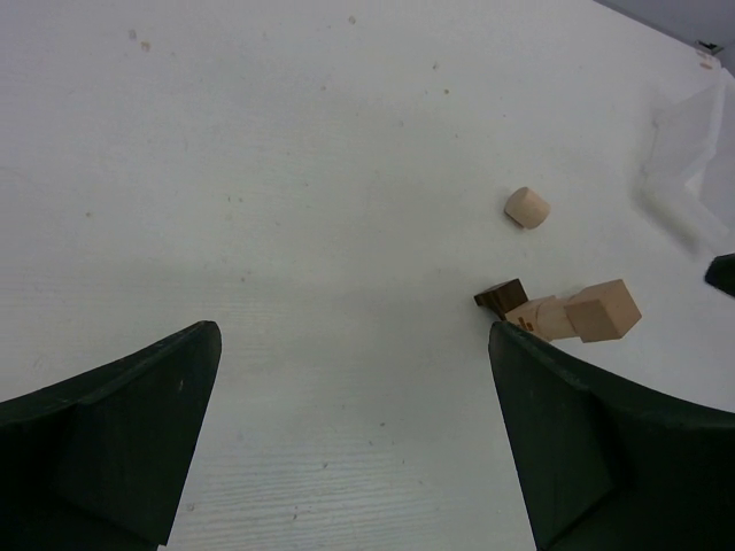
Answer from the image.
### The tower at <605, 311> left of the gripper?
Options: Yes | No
No

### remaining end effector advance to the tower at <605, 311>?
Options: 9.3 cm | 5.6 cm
9.3 cm

